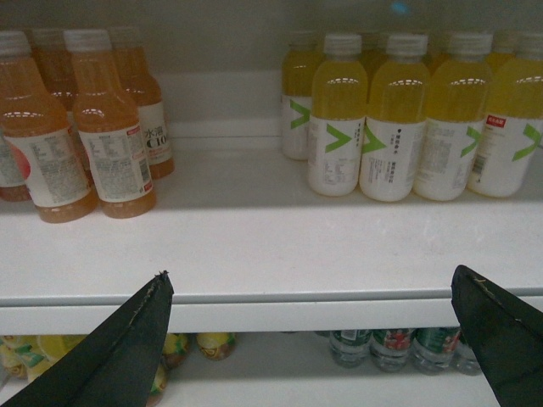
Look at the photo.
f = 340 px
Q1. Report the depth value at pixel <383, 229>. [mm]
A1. approximately 380 mm

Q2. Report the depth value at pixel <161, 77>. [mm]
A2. approximately 528 mm

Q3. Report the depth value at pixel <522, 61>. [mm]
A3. approximately 370 mm

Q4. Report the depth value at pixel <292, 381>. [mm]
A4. approximately 539 mm

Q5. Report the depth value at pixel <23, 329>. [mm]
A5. approximately 303 mm

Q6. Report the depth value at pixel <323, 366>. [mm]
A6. approximately 560 mm

